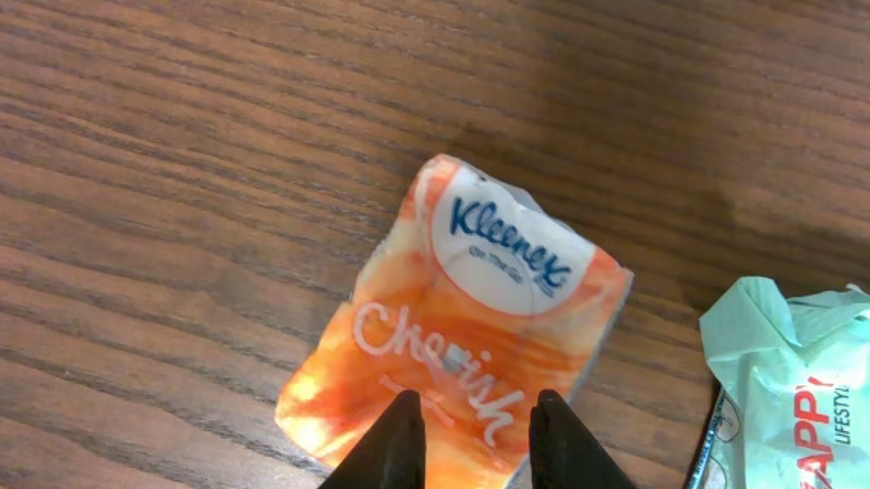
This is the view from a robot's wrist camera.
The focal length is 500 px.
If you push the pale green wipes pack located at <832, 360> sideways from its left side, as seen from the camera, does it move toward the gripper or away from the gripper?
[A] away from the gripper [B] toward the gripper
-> [A] away from the gripper
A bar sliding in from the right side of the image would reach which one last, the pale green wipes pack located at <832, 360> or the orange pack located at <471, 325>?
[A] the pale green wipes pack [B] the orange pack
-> [B] the orange pack
